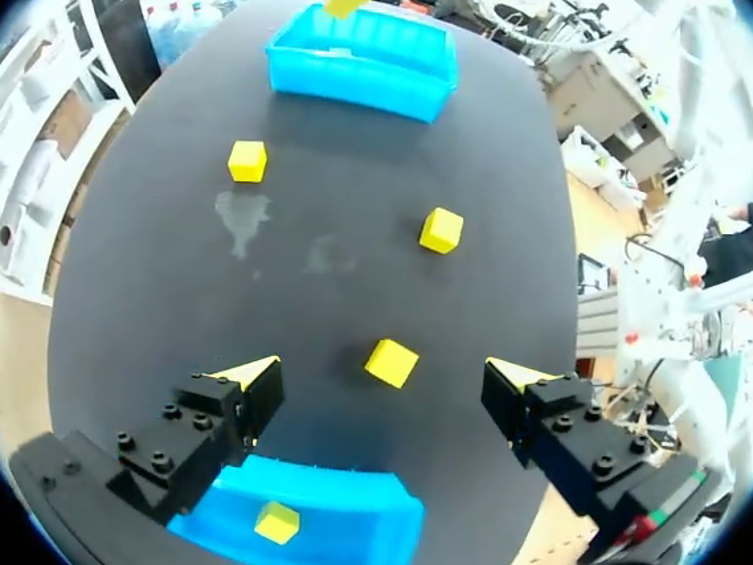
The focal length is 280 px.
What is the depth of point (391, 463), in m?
0.21
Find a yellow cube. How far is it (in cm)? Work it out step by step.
Pixel: (392, 361)
Edge pixels: (381, 380), (401, 345)
Apparent size = √((401 - 381)² + (380 - 345)²) = 40 px
True size ≈ 3.3 cm
Depth = focal length · true size / apparent size = 280 · 3.3 / 40 = 23.1 cm
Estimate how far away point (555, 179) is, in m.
0.37
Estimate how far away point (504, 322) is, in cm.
28.0
